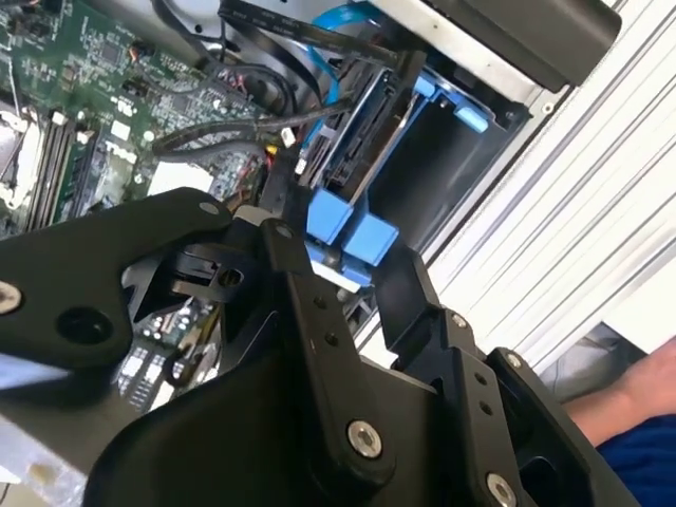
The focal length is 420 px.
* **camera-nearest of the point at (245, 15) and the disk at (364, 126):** point at (245, 15)
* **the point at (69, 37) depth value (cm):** 31
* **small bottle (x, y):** not in this picture
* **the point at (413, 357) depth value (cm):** 13
